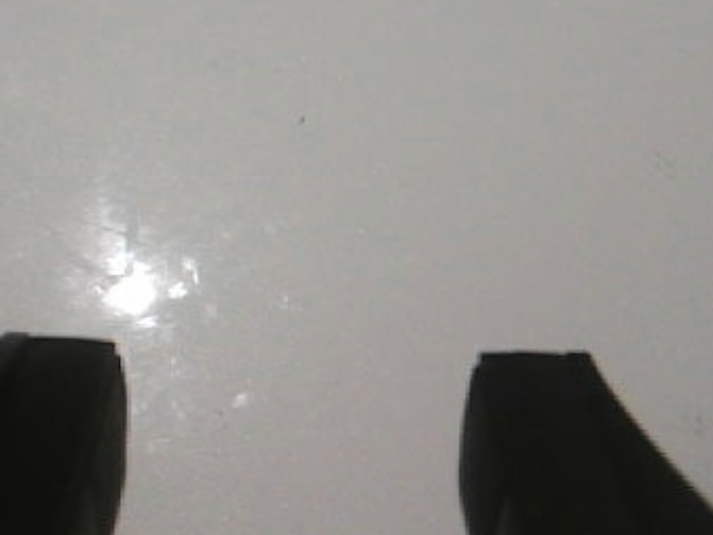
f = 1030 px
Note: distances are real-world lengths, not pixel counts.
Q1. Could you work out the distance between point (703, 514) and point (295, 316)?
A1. About 0.355 m.

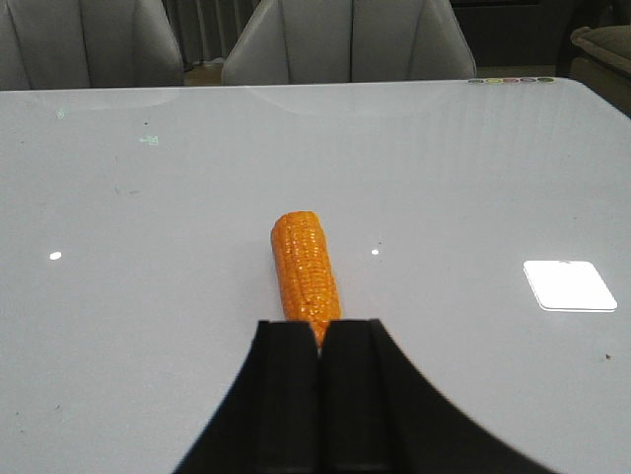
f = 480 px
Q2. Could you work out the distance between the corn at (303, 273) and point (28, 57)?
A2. About 1.080 m.

